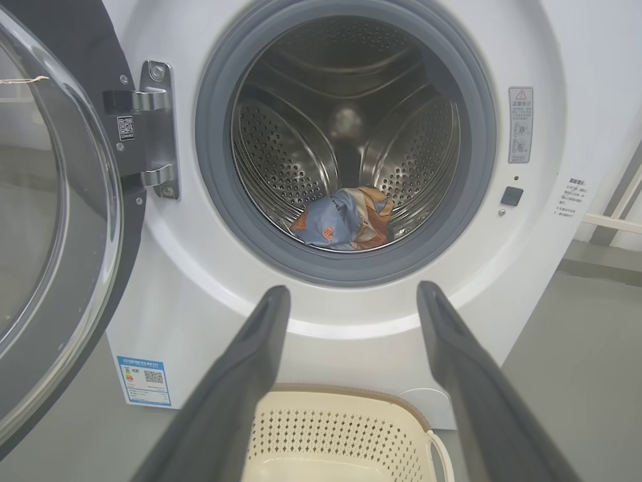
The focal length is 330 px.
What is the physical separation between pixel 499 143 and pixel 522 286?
0.194 m

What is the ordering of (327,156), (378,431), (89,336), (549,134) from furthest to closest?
1. (327,156)
2. (378,431)
3. (549,134)
4. (89,336)

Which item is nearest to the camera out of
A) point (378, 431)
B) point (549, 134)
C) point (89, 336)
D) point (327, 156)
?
point (89, 336)

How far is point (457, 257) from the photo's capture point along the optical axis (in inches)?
16.42

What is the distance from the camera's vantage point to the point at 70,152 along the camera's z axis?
0.812 feet

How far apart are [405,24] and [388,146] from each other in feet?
1.294

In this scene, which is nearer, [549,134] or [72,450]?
[549,134]

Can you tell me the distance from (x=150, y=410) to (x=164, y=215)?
372 millimetres

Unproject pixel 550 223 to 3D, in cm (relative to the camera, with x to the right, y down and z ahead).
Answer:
(28.1, -2.2, 36.8)

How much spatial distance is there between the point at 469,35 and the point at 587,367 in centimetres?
91.4

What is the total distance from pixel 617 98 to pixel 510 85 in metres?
0.114

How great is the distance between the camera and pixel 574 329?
36.09 inches

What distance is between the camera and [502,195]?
0.375 m

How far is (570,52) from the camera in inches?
11.44

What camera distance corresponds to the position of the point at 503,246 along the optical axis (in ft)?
1.318

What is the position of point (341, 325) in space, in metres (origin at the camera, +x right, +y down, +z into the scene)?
(0.031, 0.124, 0.473)

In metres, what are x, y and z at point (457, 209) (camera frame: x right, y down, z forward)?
(0.169, -0.038, 0.387)

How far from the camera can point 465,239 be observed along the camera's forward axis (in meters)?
0.406

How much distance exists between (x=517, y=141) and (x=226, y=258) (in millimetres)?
379

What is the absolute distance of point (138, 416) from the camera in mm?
562

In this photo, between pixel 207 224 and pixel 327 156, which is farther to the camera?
pixel 327 156

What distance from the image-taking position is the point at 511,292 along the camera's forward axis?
16.26 inches

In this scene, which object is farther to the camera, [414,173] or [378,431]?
[414,173]
